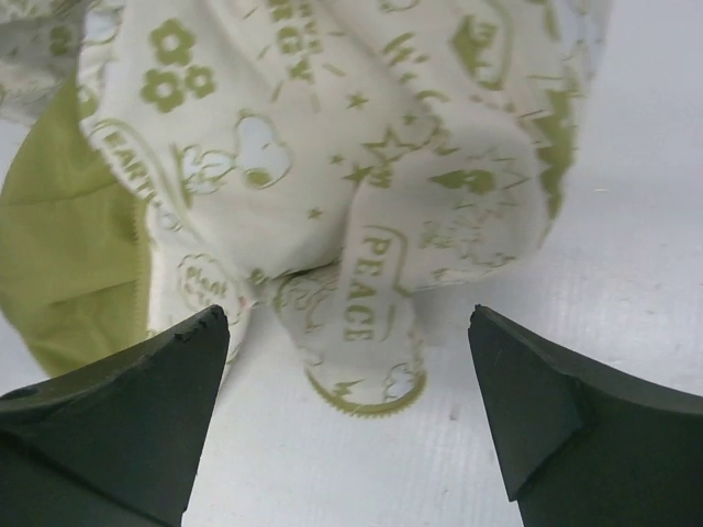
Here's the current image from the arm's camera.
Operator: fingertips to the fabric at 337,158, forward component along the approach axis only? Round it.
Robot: 0.08 metres
